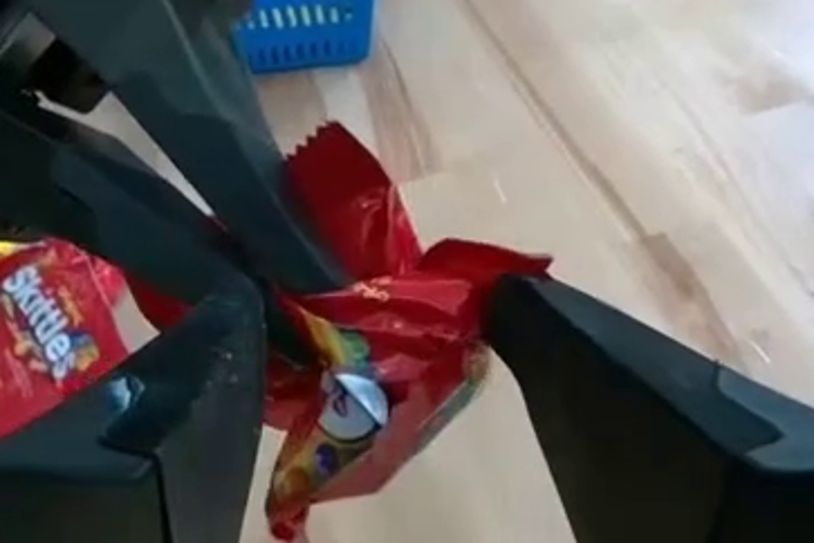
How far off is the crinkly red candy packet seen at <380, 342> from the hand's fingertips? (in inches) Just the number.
0.3
